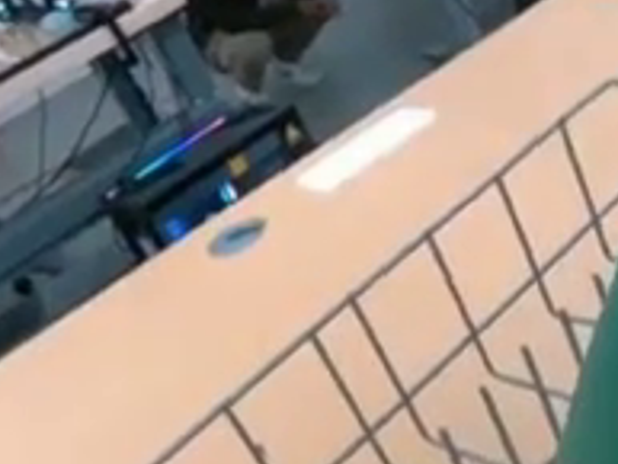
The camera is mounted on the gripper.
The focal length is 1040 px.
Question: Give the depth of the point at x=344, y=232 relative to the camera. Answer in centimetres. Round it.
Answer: 111 cm

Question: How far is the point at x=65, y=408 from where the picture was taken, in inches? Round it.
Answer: 41 in

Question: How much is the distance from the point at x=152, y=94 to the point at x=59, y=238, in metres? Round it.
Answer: 0.54 m

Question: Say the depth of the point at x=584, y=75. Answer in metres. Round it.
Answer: 1.19 m

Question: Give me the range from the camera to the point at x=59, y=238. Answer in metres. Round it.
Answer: 2.44 m

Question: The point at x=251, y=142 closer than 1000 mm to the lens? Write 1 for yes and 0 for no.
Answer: 0

